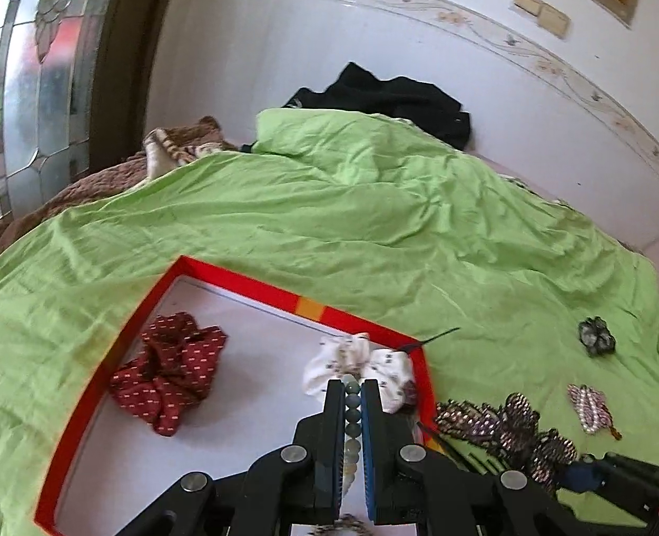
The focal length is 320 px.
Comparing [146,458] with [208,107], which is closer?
[146,458]

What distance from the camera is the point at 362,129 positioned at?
22.85 inches

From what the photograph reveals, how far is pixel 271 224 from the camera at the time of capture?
0.458m

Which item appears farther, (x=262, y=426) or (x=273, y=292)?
(x=273, y=292)

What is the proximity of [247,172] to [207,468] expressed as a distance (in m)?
0.450

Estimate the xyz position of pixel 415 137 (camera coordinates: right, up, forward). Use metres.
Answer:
(0.170, 0.270, 0.609)

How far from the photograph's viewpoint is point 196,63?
831 mm

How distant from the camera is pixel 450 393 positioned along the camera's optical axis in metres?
0.307

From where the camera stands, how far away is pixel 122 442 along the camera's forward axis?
161 mm

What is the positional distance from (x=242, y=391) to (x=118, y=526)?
0.142 meters

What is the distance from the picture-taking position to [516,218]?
567 mm

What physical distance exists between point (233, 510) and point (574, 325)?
2.300 feet

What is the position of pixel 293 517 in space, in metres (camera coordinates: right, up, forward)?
(-0.010, -0.059, 0.060)

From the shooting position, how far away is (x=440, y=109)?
26.48 inches

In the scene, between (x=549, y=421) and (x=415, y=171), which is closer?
(x=549, y=421)

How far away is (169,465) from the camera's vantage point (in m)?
0.162

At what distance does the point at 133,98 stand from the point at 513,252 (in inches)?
44.25

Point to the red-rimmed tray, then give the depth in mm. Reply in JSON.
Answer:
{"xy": [93, 401], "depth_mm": 164}
